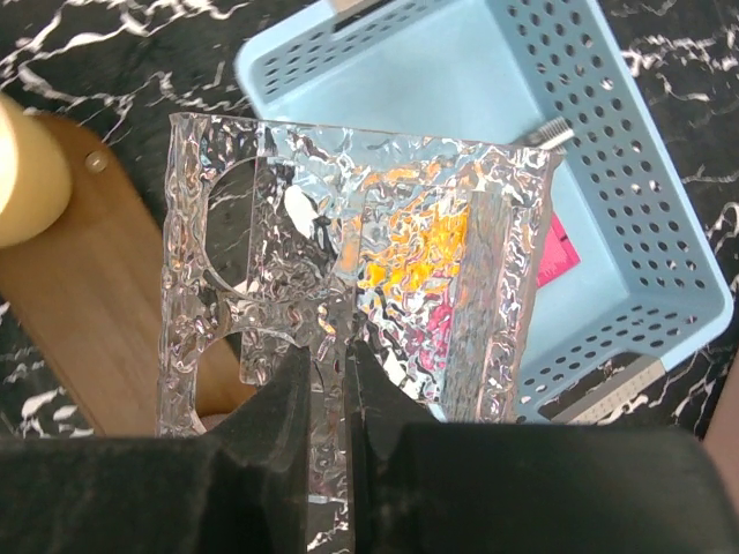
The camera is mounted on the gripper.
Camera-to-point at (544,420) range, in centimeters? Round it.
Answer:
33
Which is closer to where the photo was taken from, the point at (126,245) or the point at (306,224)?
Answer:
point at (306,224)
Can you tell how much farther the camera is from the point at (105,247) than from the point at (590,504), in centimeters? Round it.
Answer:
27
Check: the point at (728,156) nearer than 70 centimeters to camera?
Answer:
yes
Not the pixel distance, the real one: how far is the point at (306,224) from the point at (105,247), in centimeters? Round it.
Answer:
21
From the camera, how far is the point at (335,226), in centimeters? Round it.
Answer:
16
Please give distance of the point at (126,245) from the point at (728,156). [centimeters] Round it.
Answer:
48
